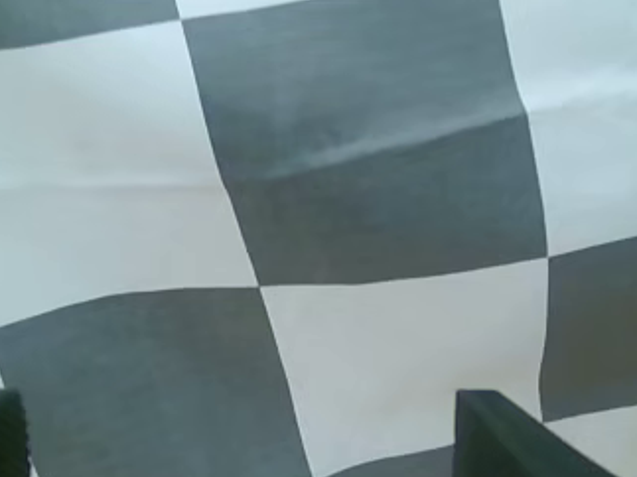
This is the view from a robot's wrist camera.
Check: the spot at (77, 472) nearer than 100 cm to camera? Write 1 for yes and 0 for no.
1
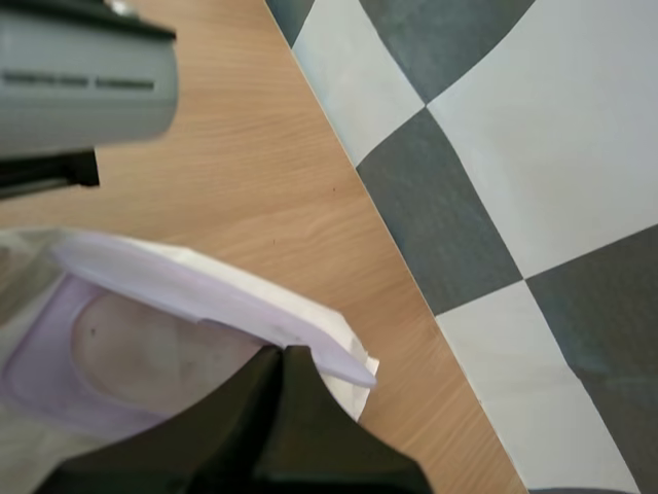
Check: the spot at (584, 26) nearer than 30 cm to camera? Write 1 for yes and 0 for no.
1
